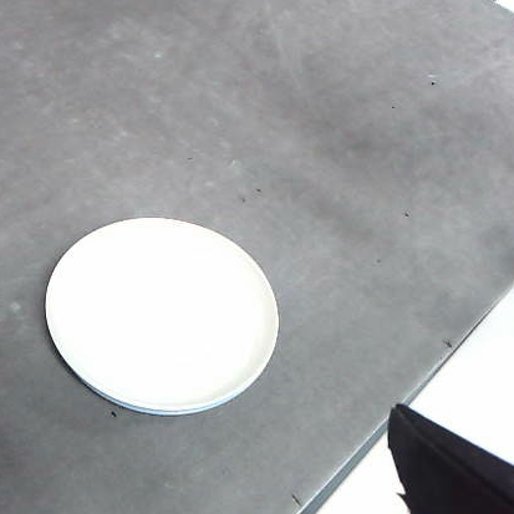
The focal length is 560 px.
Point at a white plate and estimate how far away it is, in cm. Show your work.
Position in the image: (163, 311)
Opposite edges: (46, 316), (276, 316)
Apparent size = 276 − 46 = 230 px
Real size ≈ 20.7 cm
Distance from the camera = focal length × real size ÷ apparent size = 560 × 20.7 ÷ 230 = 50.4 cm
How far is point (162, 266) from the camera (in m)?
0.54
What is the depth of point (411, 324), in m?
0.55
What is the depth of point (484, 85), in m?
0.78
